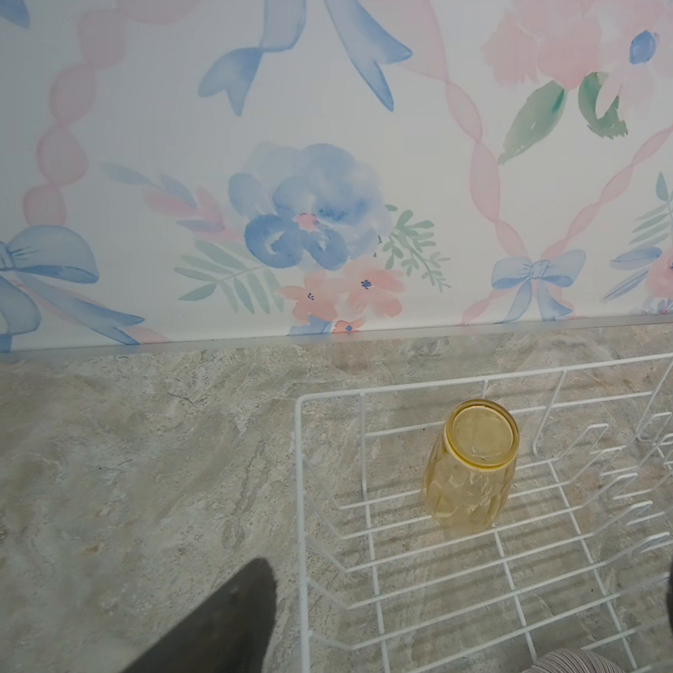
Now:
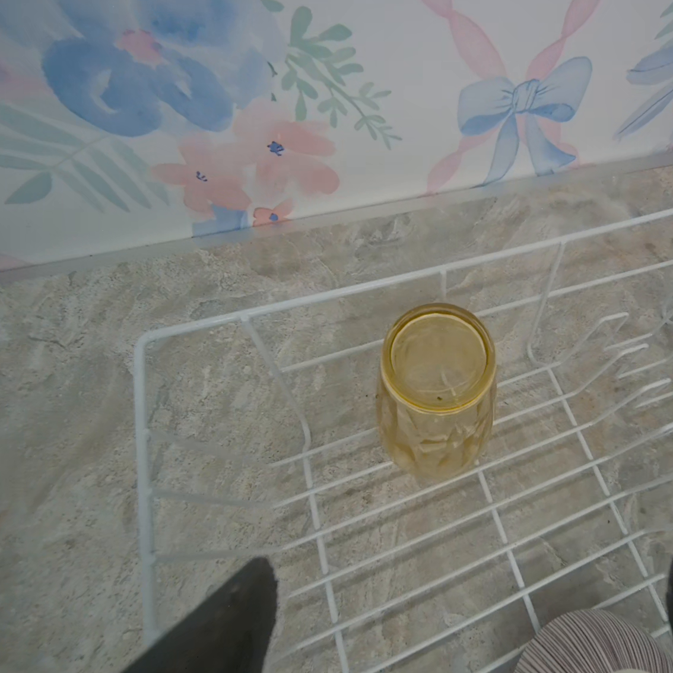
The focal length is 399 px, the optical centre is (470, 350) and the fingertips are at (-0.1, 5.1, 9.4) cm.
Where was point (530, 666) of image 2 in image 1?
out of view
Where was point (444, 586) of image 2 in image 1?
[462, 623]
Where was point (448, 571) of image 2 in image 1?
[467, 606]
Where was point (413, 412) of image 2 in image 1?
[463, 468]
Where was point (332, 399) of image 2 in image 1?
[384, 466]
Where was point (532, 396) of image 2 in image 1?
[534, 483]
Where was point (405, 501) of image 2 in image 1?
[436, 549]
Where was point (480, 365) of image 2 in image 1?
[508, 444]
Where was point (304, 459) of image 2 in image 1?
[364, 506]
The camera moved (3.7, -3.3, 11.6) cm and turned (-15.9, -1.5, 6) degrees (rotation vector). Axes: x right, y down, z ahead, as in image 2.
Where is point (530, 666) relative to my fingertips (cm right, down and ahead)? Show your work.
In image 1: out of view, so can't triangulate
Depth by eye ≈ 21.7 cm
Right of the camera ≈ 3.3 cm
Down from the camera ≈ 16.1 cm
From the fingertips = (right, down, depth) - fingertips = (3.3, 16.1, 21.7) - (-0.1, 5.1, 9.4) = (3.4, 11.0, 12.3) cm
Between the fingers? no
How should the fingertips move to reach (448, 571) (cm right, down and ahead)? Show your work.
In image 1: (467, 606)
Lens distortion: small
Without the rotation = (467, 606) rotated by (15.9, 1.5, -6) degrees = (495, 469)
Disparity in y = 469 - 571 = -102 px
Pixels from centre = 469 - 350 = 119 px
Depth = (focal length × move down - pixels from centre × move ahead) / disparity = (399 × (-3.3) - 119 × 11.6) / (-102) = (-1316.7 - 1380.4) / (-102) = -2697.1 / (-102) = 26.4 cm
Right of the camera ≈ -1.4 cm
Down from the camera ≈ 13.6 cm
From the fingertips = (right, down, depth) - fingertips = (-1.4, 13.6, 26.4) - (-0.1, 5.1, 9.4) = (-1.3, 8.5, 17.0) cm
Between the fingers? no
